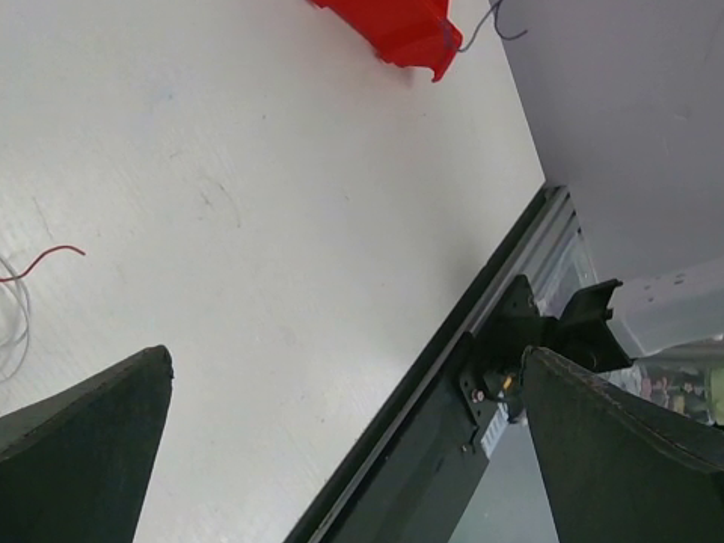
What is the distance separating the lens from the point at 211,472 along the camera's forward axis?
14.91 inches

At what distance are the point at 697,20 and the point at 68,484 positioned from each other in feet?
2.57

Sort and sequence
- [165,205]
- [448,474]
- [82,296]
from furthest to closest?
[448,474], [165,205], [82,296]

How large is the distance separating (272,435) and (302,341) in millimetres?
73

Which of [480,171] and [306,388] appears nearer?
[306,388]

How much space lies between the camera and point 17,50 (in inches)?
12.14

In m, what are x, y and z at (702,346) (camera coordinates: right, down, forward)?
(0.488, 0.107, 0.848)

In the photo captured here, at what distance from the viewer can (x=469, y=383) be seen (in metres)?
0.61

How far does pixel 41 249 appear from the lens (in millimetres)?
310

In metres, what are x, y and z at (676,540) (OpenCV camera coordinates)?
(0.042, 0.036, 0.078)

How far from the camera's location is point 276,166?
44.2 centimetres

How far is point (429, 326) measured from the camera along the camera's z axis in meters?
0.58

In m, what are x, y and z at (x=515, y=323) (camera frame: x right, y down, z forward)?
(0.165, 0.056, 0.641)

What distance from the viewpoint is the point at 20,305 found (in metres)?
0.30

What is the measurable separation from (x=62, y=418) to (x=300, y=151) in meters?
0.39

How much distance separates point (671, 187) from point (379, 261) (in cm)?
48.2

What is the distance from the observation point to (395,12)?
0.49 m

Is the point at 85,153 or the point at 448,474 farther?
the point at 448,474

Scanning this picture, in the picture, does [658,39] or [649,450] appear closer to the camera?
[649,450]

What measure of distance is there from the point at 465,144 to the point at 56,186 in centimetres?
44.7

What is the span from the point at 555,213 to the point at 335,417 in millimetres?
497

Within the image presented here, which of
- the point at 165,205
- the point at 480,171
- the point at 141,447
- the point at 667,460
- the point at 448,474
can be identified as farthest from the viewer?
the point at 480,171

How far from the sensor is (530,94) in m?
0.81
